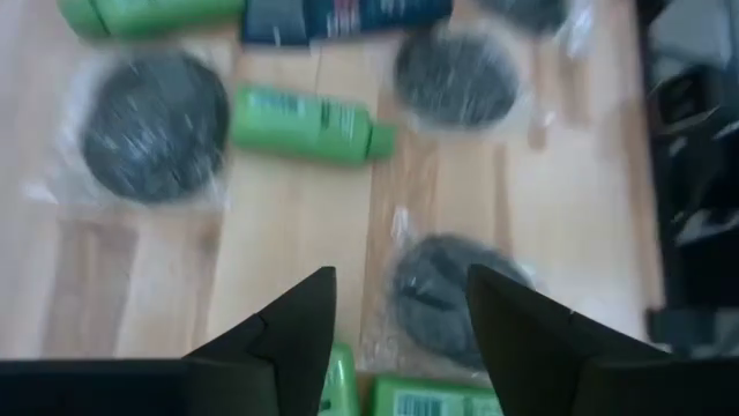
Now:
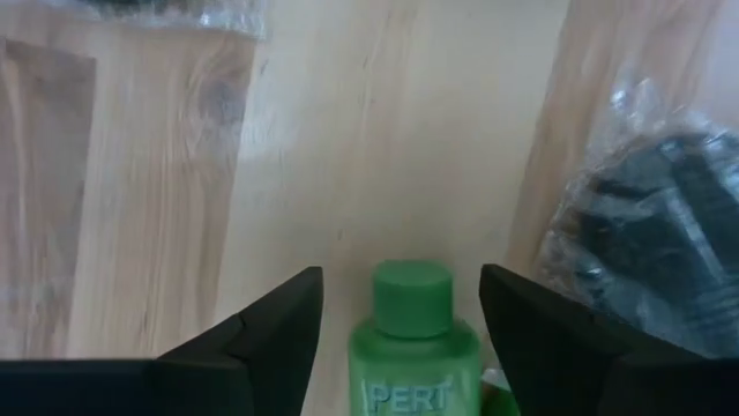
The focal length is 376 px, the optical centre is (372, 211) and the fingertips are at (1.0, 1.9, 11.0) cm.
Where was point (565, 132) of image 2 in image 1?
[381, 242]
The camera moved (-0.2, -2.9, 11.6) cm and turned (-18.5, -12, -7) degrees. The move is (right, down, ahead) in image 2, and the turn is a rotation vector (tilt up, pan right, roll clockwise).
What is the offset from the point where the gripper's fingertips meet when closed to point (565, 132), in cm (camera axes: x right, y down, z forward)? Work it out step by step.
Same point in image 1: (381, 242)
Lens distortion: small
With the camera's turn undone = (381, 242) rotated by (18.5, 12, 7) degrees = (467, 124)
Parallax in x = 467 - 565 = -98 px
Pixels from centre = 467 - 372 = 95 px
Depth = (focal length · move right - pixels from centre · move ahead) / parallax = (376 · (-0.2) - 95 · 11.6) / (-98) = (-75.2 - 1102) / (-98) = -1177.2 / (-98) = 12.0 cm
Right of the camera = (x - centre x) · depth / focal length = (565 - 372) · 12.0 / 376 = 6.2 cm
Down from the camera = (y - centre y) · depth / focal length = (132 - 211) · 12.0 / 376 = -2.5 cm
Offset = (right, down, depth) - fingertips = (6.2, -2.5, 12.0) - (1.0, 1.9, 11.0) = (5.2, -4.4, 1.0) cm
Is that point where the fingertips would close? no
